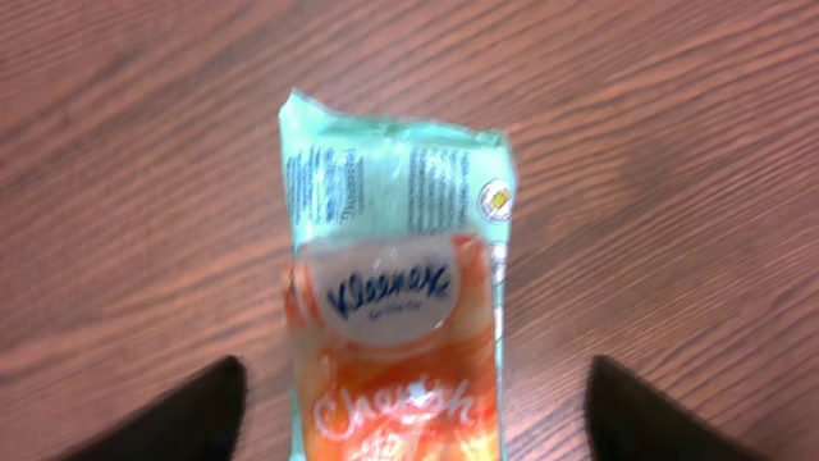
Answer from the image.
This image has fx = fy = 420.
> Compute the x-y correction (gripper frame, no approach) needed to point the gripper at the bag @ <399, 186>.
It's 0.1 in to the left and 1.2 in up.
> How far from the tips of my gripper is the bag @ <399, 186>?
Around 2.1 in, I'd say.
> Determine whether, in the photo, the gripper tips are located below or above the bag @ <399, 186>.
In the photo, the gripper tips are below the bag @ <399, 186>.
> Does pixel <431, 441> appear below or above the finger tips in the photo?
Pixel <431, 441> appears below the finger tips in the photo.
